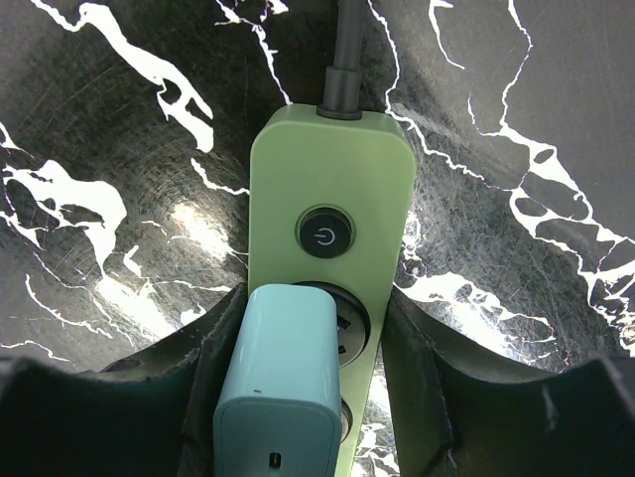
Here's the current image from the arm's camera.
How far is the spot at pixel 245,124 to the spot at pixel 309,297 in centimeters?
Answer:
6.1 centimetres
So how far is the spot at pixel 544,24 from the spot at pixel 35,253 in centimeters?
Answer:
Around 19.3 centimetres.
The spot at pixel 245,124 — depth in centimeters?
Answer:
I'd estimate 12.8 centimetres.
